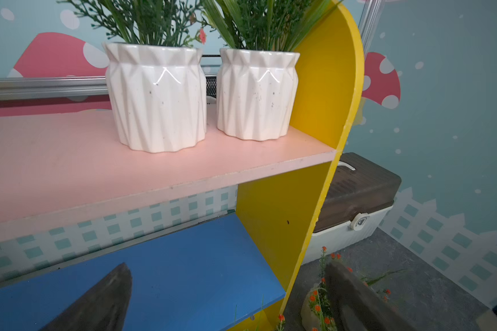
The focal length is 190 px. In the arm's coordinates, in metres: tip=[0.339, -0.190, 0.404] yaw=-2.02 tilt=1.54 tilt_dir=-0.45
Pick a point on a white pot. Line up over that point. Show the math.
White pot: at (154, 77)
Where the gripper would land: (227, 275)
Error right in the image ≈ -0.059 m
Error up in the image ≈ 0.101 m
Image right, in the arm's axes = (cos(yaw), sin(yaw)) = (cos(-2.02), sin(-2.02)) = (-0.434, -0.901)
Image up, in the arm's axes = (-sin(yaw), cos(yaw)) = (0.901, -0.434)
Move = error right × image right + error up × image up = -0.059 × (-0.434, -0.901) + 0.101 × (0.901, -0.434) = (0.117, 0.009) m
Goal = tip + move = (0.339, -0.190) + (0.117, 0.009) = (0.456, -0.181) m
Distance to move = √(0.117² + 0.009²) = 0.117 m
Lined up before the move (within 0.02 m)? 0.117 ≥ 0.02, so no
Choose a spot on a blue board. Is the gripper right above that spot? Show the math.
Blue board: at (200, 270)
Where the gripper would land: (227, 275)
Error right in the image ≈ -0.040 m
Error up in the image ≈ 0.170 m
Image right, in the arm's axes = (cos(yaw), sin(yaw)) = (cos(-2.02), sin(-2.02)) = (-0.434, -0.901)
Image up, in the arm's axes = (-sin(yaw), cos(yaw)) = (0.901, -0.434)
Move = error right × image right + error up × image up = -0.040 × (-0.434, -0.901) + 0.170 × (0.901, -0.434) = (0.171, -0.038) m
Goal = tip + move = (0.339, -0.190) + (0.171, -0.038) = (0.510, -0.228) m
Distance to move = √(0.171² + (-0.038)²) = 0.175 m
Lined up (within 0.02 m)? 0.175 ≥ 0.02, so no
